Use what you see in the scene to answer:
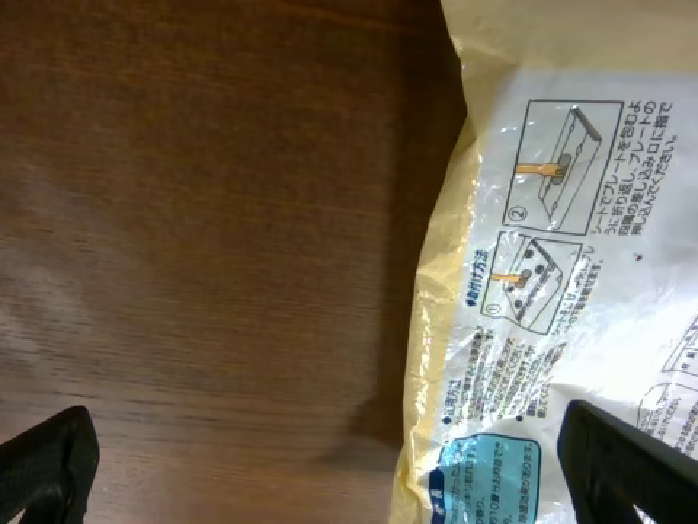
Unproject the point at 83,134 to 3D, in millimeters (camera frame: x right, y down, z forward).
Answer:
(-82, -39, 142)

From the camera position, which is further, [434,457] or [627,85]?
[434,457]

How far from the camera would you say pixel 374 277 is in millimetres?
164

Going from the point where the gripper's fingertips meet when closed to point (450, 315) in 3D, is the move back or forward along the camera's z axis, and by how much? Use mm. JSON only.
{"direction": "forward", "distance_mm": 49}

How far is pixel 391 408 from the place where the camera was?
19.0 centimetres

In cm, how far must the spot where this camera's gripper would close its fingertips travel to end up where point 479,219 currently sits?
7.2

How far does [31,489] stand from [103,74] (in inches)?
4.39

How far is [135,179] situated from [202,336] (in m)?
0.062

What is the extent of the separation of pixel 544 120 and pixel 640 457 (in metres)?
0.082

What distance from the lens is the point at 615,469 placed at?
0.079 m

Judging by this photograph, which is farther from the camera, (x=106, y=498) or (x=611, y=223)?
(x=106, y=498)

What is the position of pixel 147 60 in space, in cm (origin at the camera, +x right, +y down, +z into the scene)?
(-5.8, -5.8, 13.3)

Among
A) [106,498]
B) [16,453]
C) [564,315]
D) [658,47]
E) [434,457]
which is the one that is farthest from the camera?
[106,498]

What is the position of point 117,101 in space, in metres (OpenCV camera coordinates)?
(-0.069, -0.048, 0.138)

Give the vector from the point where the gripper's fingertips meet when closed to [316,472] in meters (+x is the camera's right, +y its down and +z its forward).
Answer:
(-0.010, 0.059, 0.112)

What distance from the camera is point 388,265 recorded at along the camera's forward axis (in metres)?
0.162

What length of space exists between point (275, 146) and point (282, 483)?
0.495ft

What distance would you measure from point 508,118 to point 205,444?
17.2cm

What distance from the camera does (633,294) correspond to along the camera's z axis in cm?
14.2

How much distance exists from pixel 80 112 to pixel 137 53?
0.086 ft

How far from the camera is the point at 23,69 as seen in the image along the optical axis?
0.437 feet

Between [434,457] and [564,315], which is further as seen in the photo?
[434,457]

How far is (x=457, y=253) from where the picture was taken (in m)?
0.137

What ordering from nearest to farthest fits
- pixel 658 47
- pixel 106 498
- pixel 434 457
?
1. pixel 658 47
2. pixel 434 457
3. pixel 106 498

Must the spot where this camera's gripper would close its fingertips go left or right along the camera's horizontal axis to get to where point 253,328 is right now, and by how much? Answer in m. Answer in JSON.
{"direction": "left", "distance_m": 0.031}

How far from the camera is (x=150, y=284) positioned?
0.542ft

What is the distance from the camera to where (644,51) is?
4.57 inches
